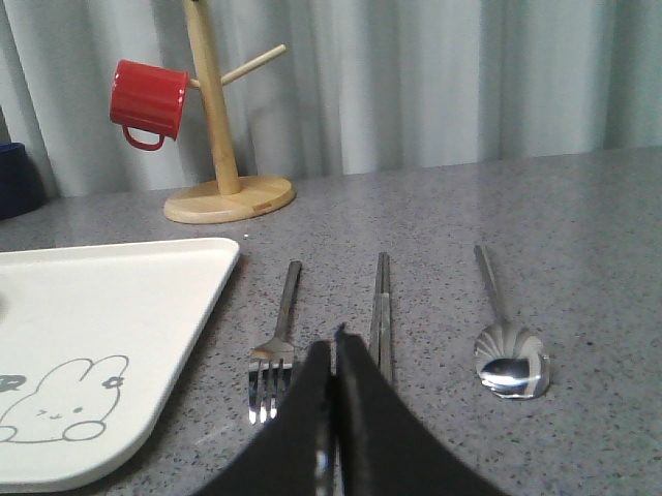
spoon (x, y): (508,342)
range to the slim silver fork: 28.1cm
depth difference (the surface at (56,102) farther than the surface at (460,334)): 34.9cm
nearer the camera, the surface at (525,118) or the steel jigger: not in frame
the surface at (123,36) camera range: 62.1cm
